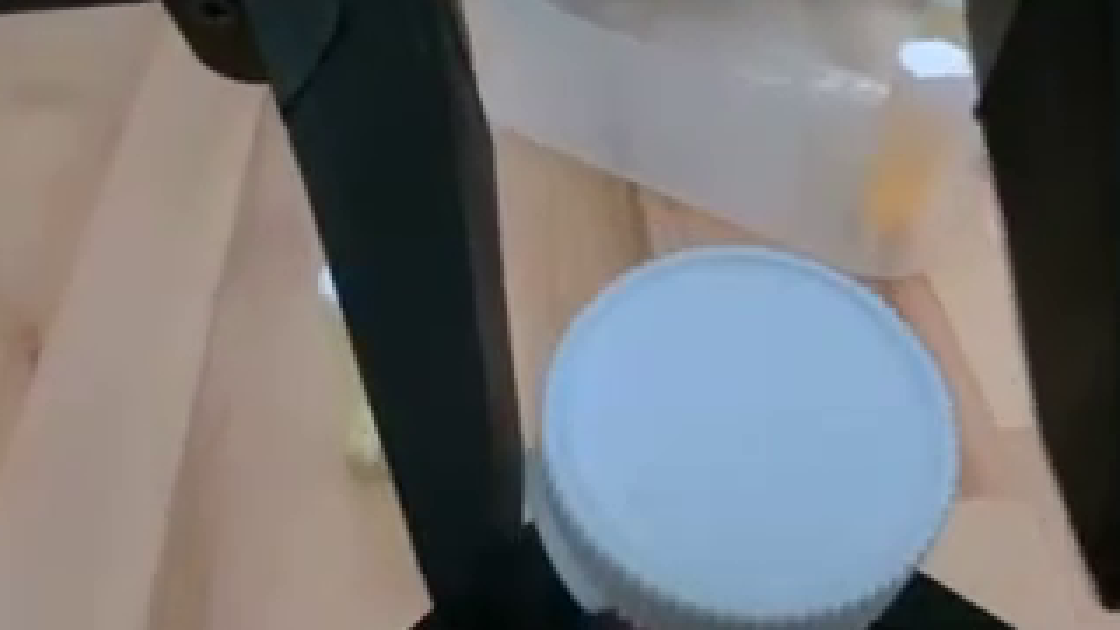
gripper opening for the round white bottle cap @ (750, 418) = 2.7 cm
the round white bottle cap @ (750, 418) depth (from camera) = 7.6 cm
